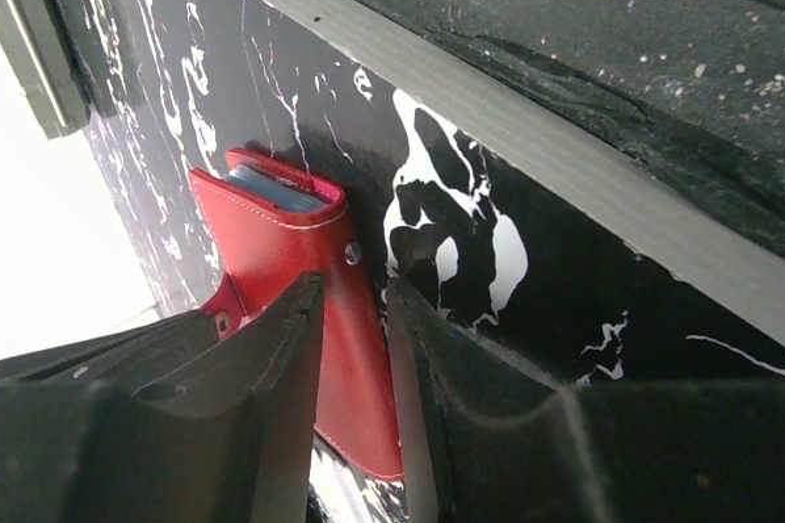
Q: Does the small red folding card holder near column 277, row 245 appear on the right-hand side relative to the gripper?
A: no
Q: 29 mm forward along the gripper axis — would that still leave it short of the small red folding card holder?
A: no
